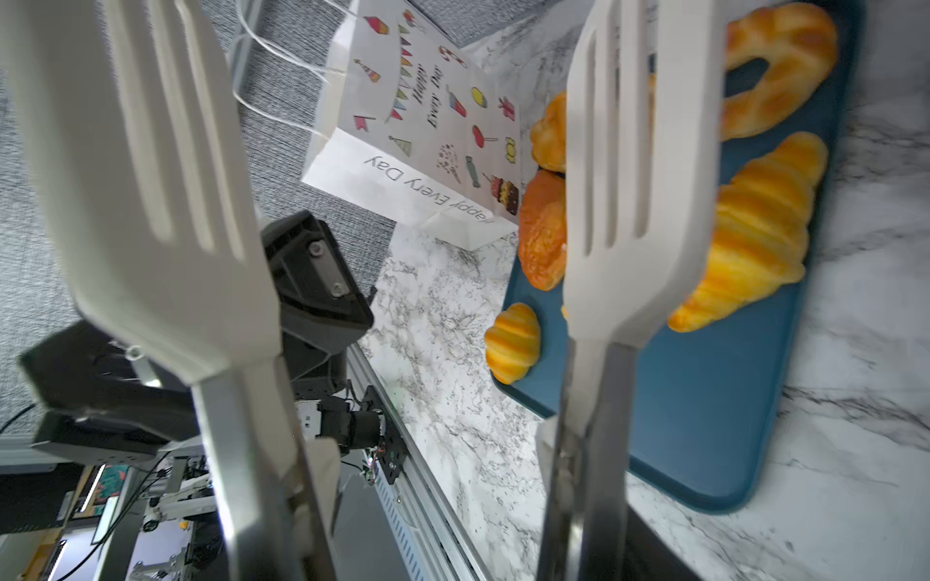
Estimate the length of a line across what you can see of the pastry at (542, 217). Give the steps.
True span ≈ 14.2 cm
Endpoints: (541, 289), (543, 169)
Apparent span = √((543 - 541)² + (289 - 169)²) = 120 px
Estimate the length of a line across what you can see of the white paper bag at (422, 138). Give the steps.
True span ≈ 23.7 cm
Endpoints: (390, 218), (458, 50)
Apparent span = √((458 - 390)² + (218 - 50)²) = 181 px
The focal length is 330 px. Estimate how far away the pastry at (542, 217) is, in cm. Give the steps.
Depth = focal length · true span / apparent span = 330 · 14.2 / 120 = 39.0 cm
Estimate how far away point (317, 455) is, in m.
0.086
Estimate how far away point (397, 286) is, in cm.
72.7
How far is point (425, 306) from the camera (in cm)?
61.6
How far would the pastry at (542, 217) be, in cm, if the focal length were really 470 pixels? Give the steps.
Depth = focal length · true span / apparent span = 470 · 14.2 / 120 = 55.6 cm
